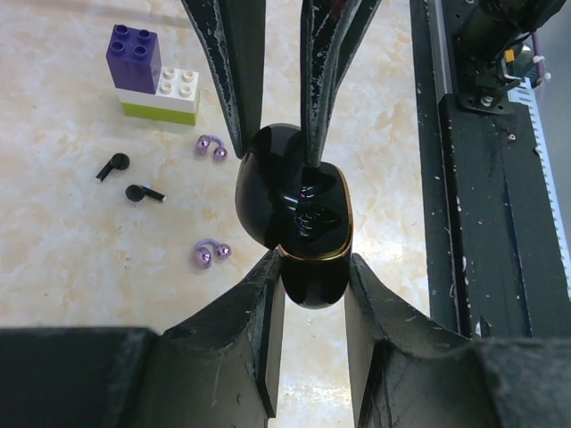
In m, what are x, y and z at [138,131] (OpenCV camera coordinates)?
(-0.134, -0.076, 0.363)

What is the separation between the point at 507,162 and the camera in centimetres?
41.9

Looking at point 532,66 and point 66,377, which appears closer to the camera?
point 66,377

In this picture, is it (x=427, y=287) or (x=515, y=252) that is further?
(x=515, y=252)

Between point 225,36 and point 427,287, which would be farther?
point 427,287

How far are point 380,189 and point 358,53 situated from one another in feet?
0.583

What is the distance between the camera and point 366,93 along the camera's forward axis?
42.8 cm

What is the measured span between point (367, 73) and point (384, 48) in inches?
2.01

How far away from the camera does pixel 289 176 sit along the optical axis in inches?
4.63

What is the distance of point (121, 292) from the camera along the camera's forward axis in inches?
12.17

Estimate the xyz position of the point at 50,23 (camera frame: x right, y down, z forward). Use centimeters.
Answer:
(-22.9, -18.6, 39.0)

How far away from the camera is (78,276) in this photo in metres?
0.309

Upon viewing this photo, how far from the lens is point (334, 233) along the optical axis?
4.33 inches

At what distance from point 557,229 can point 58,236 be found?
0.482m

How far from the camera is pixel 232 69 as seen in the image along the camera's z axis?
0.112 meters

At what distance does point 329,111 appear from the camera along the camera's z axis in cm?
12.1

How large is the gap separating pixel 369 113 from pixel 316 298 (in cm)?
34.1
